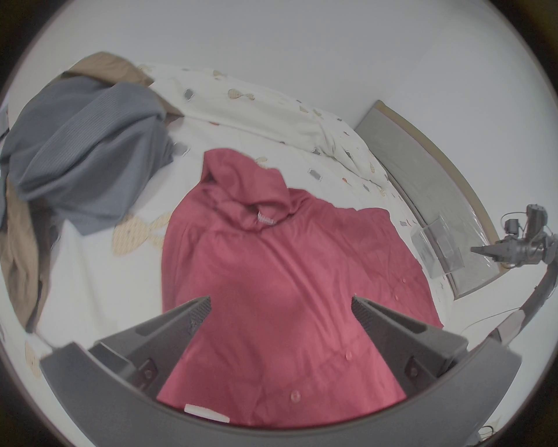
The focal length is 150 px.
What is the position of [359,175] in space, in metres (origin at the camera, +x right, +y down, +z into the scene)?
(0.329, -0.199, 0.563)

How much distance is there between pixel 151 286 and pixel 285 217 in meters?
0.180

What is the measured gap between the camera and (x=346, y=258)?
24.4cm

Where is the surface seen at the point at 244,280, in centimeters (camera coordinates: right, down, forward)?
(-3.7, 6.0, 15.5)

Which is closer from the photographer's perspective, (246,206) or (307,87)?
(246,206)

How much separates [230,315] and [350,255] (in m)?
0.219

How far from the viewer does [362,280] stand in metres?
0.235

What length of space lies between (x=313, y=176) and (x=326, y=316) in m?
0.328

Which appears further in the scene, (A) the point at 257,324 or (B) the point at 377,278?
(B) the point at 377,278

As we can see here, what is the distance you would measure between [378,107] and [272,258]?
1.476 m

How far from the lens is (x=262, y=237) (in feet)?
0.668

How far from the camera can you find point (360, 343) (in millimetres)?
171

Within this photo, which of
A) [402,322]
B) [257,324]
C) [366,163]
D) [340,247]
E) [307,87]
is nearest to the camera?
[402,322]

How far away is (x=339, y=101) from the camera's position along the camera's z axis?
84.8 centimetres

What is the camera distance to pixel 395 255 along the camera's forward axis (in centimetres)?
34.5

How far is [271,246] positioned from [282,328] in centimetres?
10.0

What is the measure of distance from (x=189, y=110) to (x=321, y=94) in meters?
0.870

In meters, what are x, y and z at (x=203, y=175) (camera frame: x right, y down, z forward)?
(-0.099, -0.064, 0.179)

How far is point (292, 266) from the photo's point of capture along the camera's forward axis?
0.639 ft

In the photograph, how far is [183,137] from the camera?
260mm

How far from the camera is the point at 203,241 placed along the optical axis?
16.3 cm

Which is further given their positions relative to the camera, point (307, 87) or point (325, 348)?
point (307, 87)

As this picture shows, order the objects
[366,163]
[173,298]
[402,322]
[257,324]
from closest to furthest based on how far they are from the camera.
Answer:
1. [402,322]
2. [173,298]
3. [257,324]
4. [366,163]
